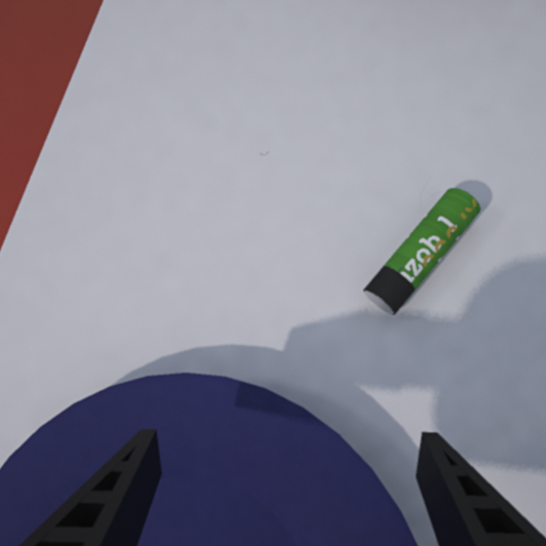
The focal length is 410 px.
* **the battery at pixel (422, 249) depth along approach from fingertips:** 5 cm
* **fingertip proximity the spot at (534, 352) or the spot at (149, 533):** the spot at (149, 533)
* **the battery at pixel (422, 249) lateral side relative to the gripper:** right
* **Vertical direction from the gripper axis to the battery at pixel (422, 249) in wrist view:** up
